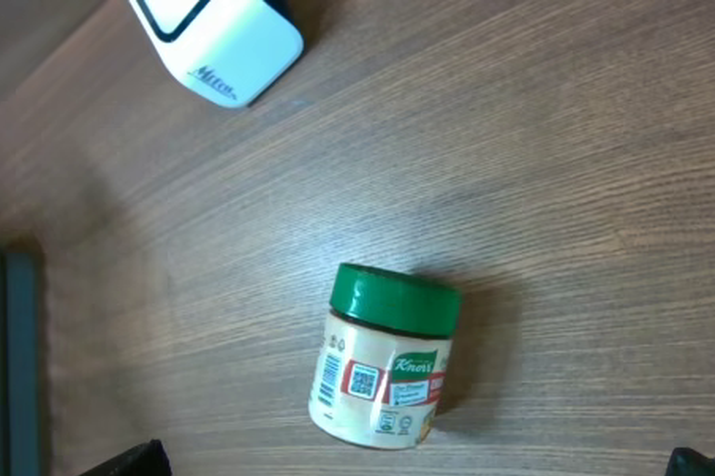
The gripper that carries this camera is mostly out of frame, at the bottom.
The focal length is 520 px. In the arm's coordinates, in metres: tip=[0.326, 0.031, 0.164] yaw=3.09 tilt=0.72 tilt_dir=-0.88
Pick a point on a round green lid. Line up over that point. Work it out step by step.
Round green lid: at (391, 299)
Spot straight below the gripper: (605, 383)
Offset right in the image ≈ -0.083 m
Offset up in the image ≈ 0.039 m
Image right, in the arm's axes = (cos(yaw), sin(yaw)) = (cos(3.09), sin(3.09)) = (-0.999, 0.052)
Image up, in the arm's axes = (-sin(yaw), cos(yaw)) = (-0.052, -0.999)
Move = offset right * image right + offset up * image up = -0.083 * (-0.999, 0.052) + 0.039 * (-0.052, -0.999) = (0.081, -0.043) m
New position = tip + move = (0.326, 0.031) + (0.081, -0.043) = (0.407, -0.012) m
Distance to move = sqrt(0.081^2 + (-0.043)^2) = 0.092 m
Lined up to begin with (within 0.02 m)? 0.092 >= 0.02, so no
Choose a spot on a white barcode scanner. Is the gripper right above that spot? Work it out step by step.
White barcode scanner: at (228, 45)
Spot straight below the gripper: (605, 383)
Offset right in the image ≈ -0.229 m
Offset up in the image ≈ 0.213 m
Image right, in the arm's axes = (cos(yaw), sin(yaw)) = (cos(3.09), sin(3.09)) = (-0.999, 0.052)
Image up, in the arm's axes = (-sin(yaw), cos(yaw)) = (-0.052, -0.999)
Move = offset right * image right + offset up * image up = -0.229 * (-0.999, 0.052) + 0.213 * (-0.052, -0.999) = (0.218, -0.225) m
New position = tip + move = (0.326, 0.031) + (0.218, -0.225) = (0.544, -0.194) m
Distance to move = sqrt(0.218^2 + (-0.225)^2) = 0.313 m
Lined up (within 0.02 m)? 0.313 >= 0.02, so no
